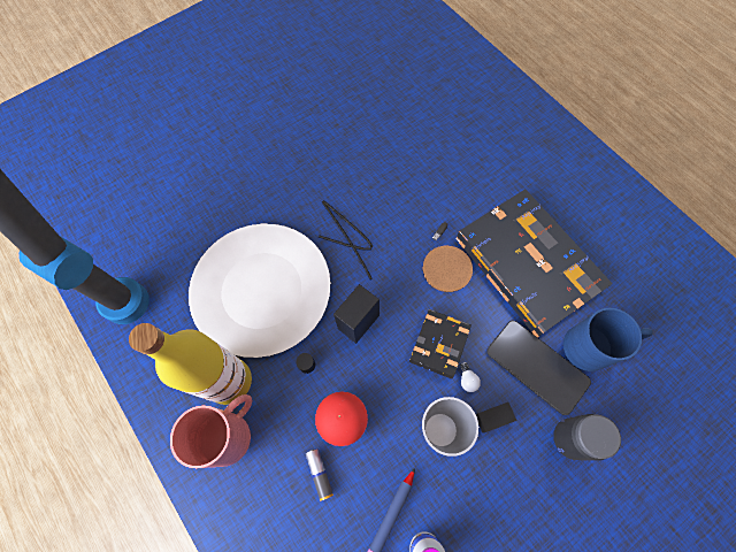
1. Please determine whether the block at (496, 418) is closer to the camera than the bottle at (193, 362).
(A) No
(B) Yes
A
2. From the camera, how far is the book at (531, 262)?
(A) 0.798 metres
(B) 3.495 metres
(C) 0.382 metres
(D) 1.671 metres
A
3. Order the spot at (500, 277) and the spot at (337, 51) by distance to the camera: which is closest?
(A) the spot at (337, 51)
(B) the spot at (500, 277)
B
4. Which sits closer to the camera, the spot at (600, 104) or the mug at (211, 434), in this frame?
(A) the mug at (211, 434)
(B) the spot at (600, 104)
A
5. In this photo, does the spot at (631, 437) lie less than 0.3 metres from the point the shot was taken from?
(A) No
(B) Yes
A
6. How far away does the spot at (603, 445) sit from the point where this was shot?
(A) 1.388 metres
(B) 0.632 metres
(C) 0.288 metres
B
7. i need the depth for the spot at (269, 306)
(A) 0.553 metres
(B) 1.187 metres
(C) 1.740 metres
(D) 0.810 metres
D
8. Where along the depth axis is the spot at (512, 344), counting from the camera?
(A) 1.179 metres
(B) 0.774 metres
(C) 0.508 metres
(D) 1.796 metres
B
